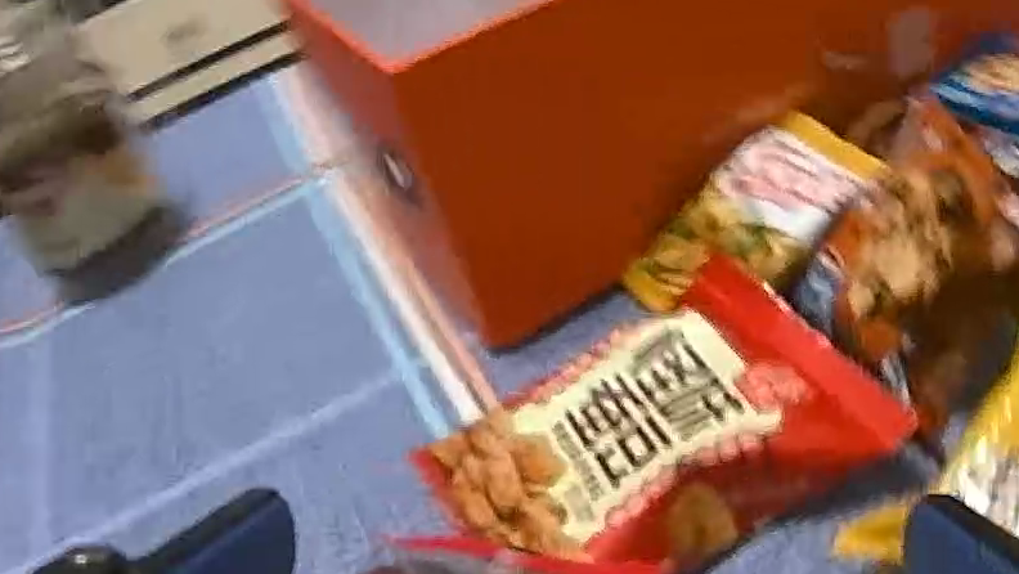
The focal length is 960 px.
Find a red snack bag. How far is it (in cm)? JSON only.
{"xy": [710, 415], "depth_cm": 23.1}
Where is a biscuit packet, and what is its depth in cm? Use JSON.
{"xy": [768, 206], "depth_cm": 27.6}
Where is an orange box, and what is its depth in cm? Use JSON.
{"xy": [547, 49], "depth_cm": 26.5}
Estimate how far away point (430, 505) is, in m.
0.266
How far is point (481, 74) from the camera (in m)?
0.259
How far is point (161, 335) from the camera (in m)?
0.365
